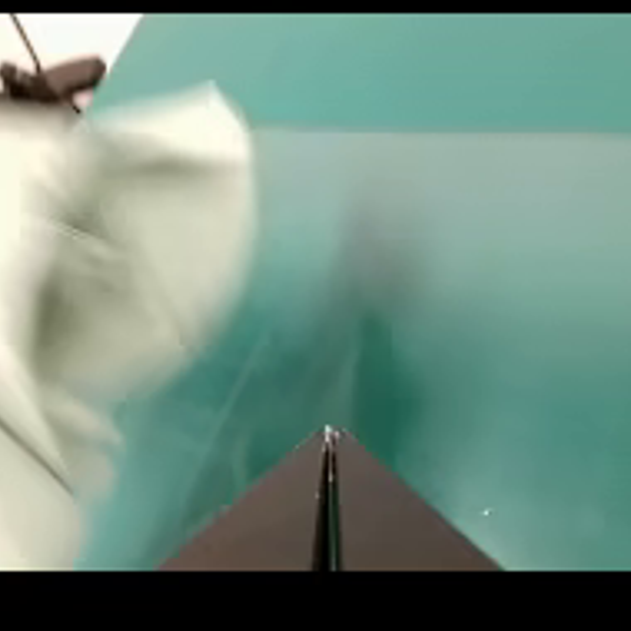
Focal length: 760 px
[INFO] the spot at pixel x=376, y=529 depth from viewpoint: 12 cm.
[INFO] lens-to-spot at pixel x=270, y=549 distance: 11 cm.
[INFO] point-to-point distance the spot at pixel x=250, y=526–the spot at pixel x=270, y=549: 1 cm.
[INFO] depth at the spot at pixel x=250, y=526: 12 cm.
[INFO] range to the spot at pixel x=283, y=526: 12 cm.
